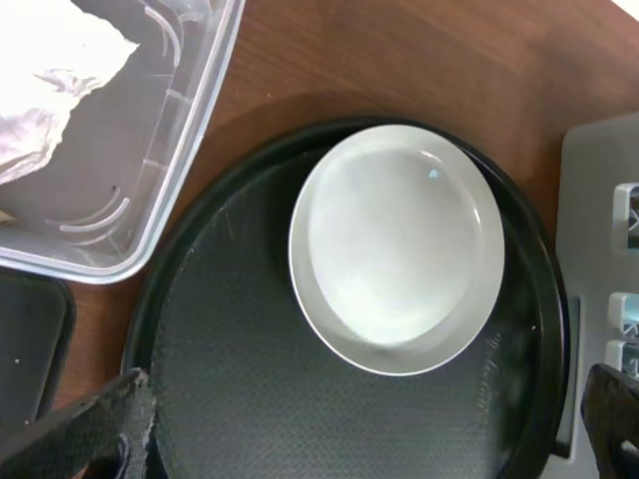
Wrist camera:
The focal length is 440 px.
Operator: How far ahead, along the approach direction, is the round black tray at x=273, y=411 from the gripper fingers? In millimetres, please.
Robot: Approx. 146 millimetres.
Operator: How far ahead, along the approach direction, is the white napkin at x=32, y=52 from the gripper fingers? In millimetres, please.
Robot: Approx. 171 millimetres.
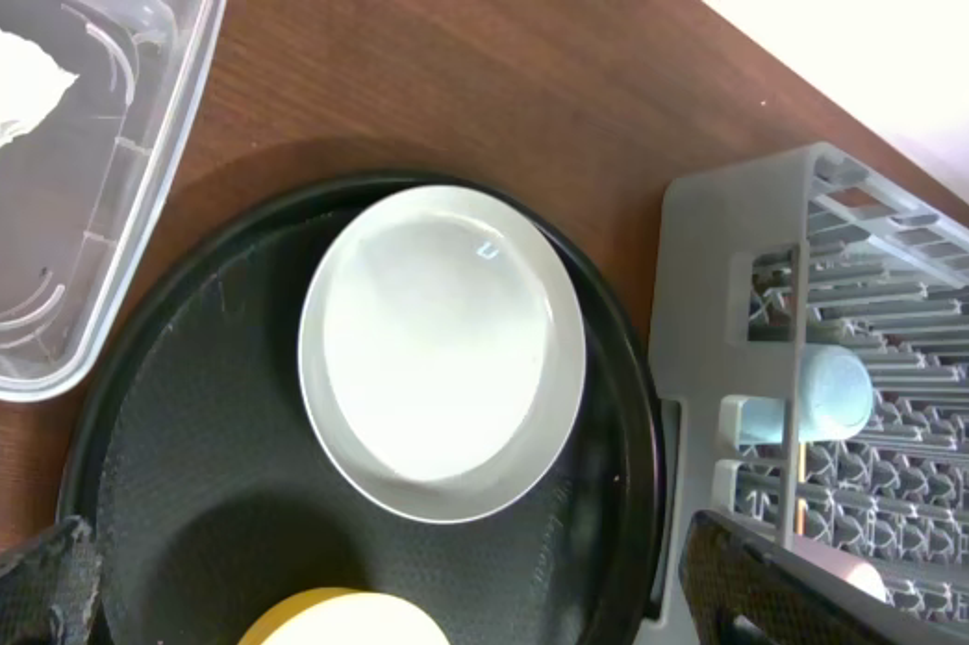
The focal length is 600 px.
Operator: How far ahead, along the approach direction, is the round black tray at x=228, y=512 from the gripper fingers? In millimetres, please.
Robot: Approx. 156 millimetres.
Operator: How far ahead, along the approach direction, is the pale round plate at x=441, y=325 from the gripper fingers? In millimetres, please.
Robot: Approx. 252 millimetres.
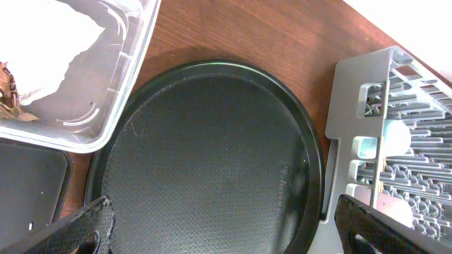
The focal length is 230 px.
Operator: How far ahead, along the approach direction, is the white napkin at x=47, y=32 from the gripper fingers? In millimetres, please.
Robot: Approx. 170 millimetres.
